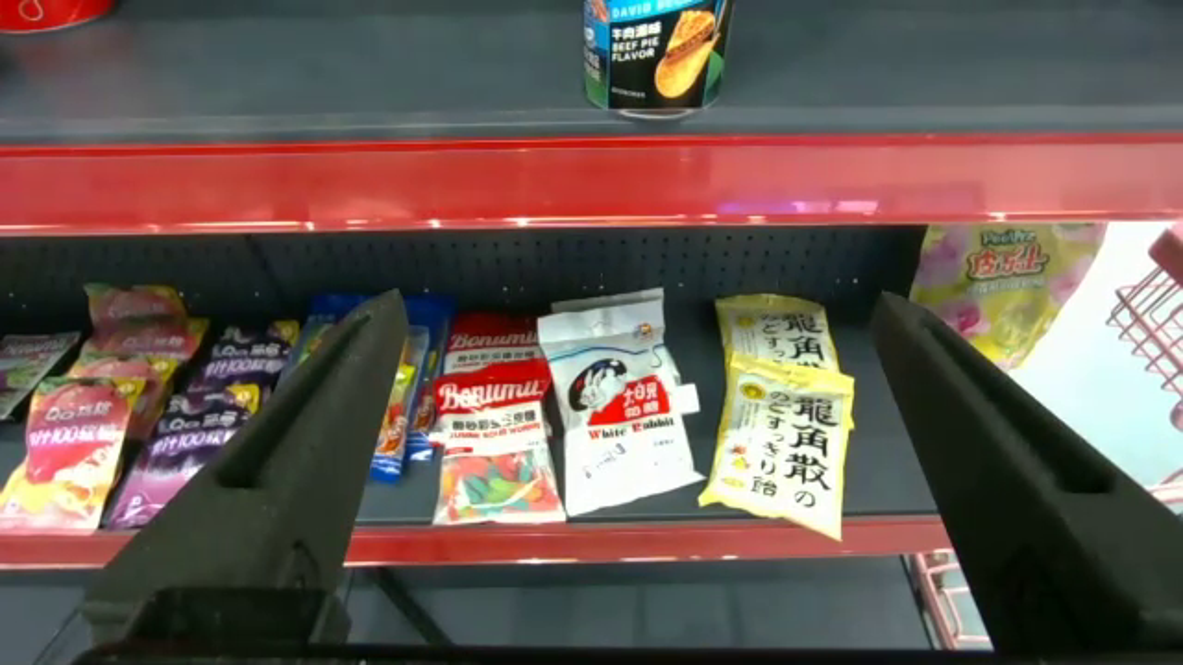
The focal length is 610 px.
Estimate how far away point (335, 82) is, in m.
0.306
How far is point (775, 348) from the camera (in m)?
0.695
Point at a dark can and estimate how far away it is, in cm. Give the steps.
Location: (655, 39)
Endpoints: (585, 58), (723, 58)
Size in the image = 723 - 585 = 138 px
Real size: about 6.0 cm
Distance = focal length * real size / size in the image = 610 * 6.0 / 138 = 26.5 cm
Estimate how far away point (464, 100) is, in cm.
28.6
